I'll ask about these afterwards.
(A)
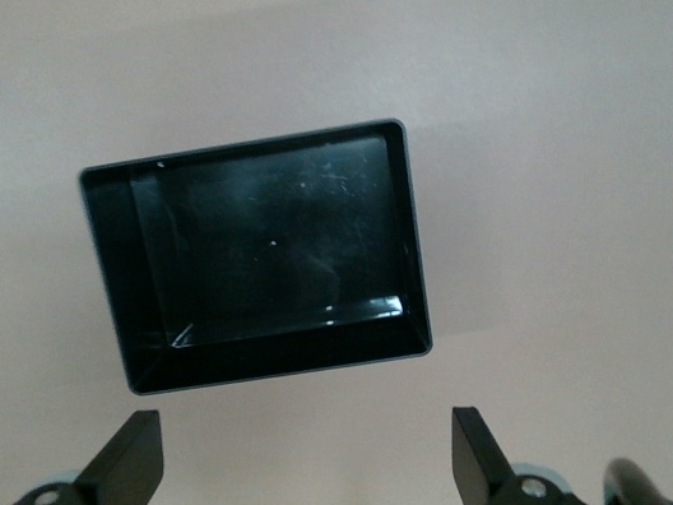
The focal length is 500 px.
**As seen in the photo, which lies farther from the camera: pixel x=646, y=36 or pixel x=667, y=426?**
pixel x=667, y=426

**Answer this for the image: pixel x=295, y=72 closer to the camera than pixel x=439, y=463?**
yes

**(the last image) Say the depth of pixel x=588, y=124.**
55.0 centimeters

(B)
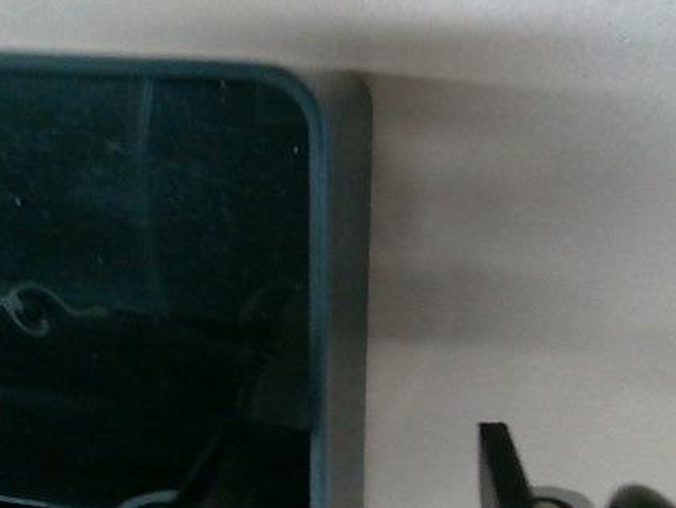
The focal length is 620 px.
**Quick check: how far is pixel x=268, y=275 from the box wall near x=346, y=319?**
6.0 centimeters

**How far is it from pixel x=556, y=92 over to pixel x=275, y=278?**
12.0 centimeters

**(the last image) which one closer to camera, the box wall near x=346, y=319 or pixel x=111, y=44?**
the box wall near x=346, y=319

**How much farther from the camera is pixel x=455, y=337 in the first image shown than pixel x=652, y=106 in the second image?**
41.0 centimeters

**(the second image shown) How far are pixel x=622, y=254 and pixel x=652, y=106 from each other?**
5.4 centimeters

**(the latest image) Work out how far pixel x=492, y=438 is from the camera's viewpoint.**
14.6 centimeters

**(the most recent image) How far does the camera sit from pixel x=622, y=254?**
21.8 centimeters

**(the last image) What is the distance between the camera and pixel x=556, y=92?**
20.4 centimeters

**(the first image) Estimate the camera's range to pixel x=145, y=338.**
56.4 centimeters

